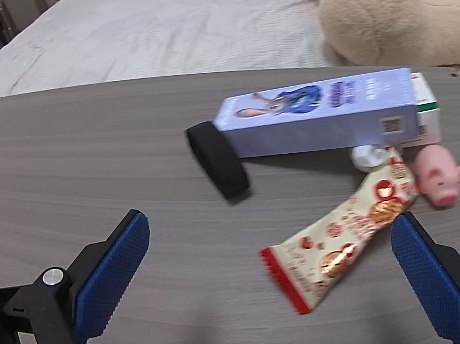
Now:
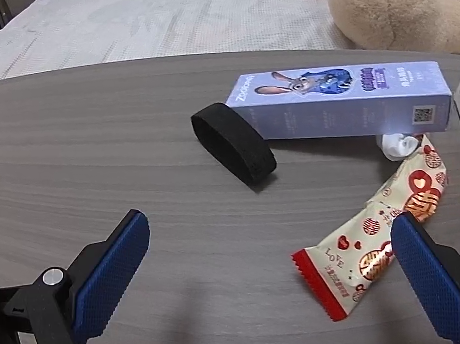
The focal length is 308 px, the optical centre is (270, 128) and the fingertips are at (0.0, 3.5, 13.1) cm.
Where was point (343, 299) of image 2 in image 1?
[306, 294]
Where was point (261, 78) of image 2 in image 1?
[242, 100]
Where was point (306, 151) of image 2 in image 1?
[282, 166]
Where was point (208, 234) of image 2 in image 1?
[193, 238]
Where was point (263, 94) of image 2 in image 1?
[241, 118]
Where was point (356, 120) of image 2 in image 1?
[327, 136]
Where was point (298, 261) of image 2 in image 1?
[263, 258]
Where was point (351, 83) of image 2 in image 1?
[321, 100]
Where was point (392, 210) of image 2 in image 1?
[355, 216]
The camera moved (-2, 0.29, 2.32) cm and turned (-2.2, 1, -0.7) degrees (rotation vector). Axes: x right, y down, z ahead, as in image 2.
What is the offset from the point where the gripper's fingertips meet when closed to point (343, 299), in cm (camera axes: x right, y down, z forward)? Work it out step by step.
Same point in image 1: (306, 294)
Lens distortion: too large to triangulate
Depth by eye: about 13.7 cm
Right of the camera: about 3.7 cm
Down from the camera: about 8.8 cm
Offset = (right, down, depth) - fingertips = (3.7, 8.8, 13.7) - (0.0, 3.5, 13.1) = (3.7, 5.3, 0.6) cm
Would closing now pinch that exact spot? no
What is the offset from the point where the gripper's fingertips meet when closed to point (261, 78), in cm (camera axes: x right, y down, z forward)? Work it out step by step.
Same point in image 1: (242, 100)
Lens distortion: small
Without the rotation = (242, 100) rotated by (2.2, -1, 0.7) degrees = (237, 88)
Parallax in x = 237 - 261 = -24 px
Pixels from centre = 237 - 270 = -33 px
Depth = (focal length * move right - pixels from centre * move ahead) / parallax = (308 * (-2) - (-33) * 2.32) / (-24) = (-616 - (-76.56)) / (-24) = -539.44 / (-24) = 22.5 cm
Right of the camera = (x - centre x) * depth / focal length = (261 - 270) * 22.5 / 308 = -0.7 cm
Down from the camera = (y - centre y) * depth / focal length = (78 - 128) * 22.5 / 308 = -3.7 cm
Offset = (right, down, depth) - fingertips = (-0.7, -3.7, 22.5) - (0.0, 3.5, 13.1) = (-0.7, -7.2, 9.4) cm
Would closing now pinch that exact spot? no
